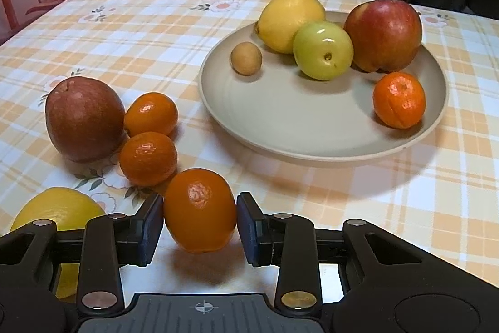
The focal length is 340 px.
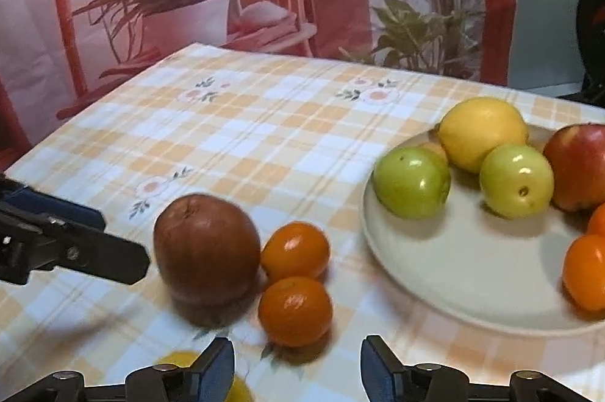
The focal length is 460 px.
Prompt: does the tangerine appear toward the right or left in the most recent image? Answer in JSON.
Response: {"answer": "right"}

